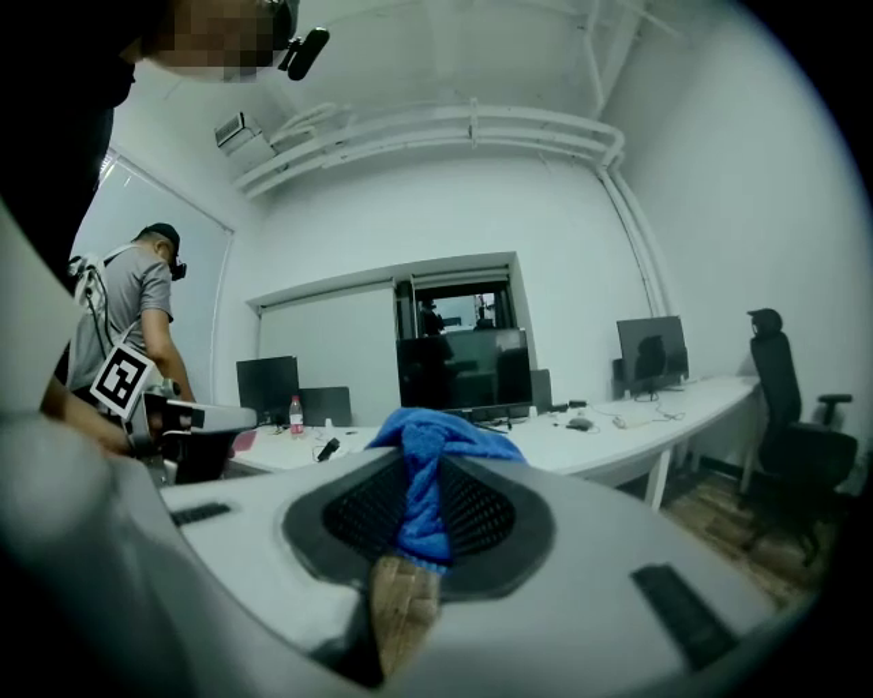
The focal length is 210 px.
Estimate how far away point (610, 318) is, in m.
1.089
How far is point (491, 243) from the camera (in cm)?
123.3
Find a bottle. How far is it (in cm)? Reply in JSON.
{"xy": [295, 415], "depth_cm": 91.7}
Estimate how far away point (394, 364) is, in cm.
135.9
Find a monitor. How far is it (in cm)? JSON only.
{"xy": [471, 370], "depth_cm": 92.1}
